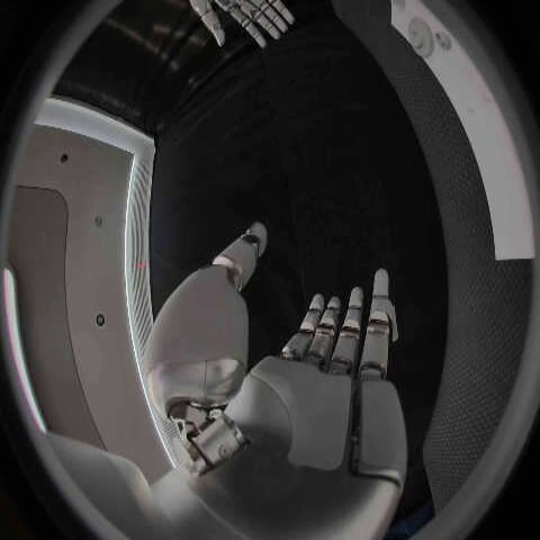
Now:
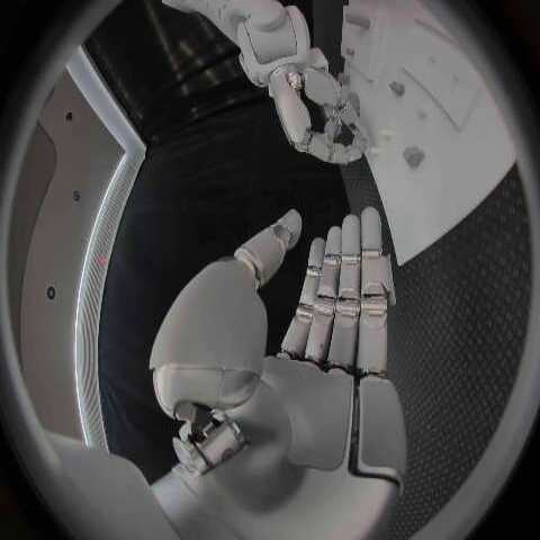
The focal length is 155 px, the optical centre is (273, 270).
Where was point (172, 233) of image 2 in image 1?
[204, 216]
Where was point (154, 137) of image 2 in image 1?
[159, 126]
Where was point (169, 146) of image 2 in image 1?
[176, 128]
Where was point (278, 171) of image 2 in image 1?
[306, 112]
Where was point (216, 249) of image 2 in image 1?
[255, 220]
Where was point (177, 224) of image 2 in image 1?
[207, 205]
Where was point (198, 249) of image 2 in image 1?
[236, 225]
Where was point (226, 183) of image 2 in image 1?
[250, 143]
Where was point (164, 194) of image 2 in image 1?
[185, 177]
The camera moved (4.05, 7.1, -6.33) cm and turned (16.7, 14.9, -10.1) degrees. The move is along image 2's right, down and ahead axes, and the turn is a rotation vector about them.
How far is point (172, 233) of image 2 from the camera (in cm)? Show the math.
Match in image 1: (204, 216)
Lens distortion: too large to triangulate
Depth ~ 77.1 cm
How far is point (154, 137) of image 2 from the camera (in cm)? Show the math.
Match in image 1: (159, 126)
Lens distortion: too large to triangulate
Depth ~ 117.4 cm
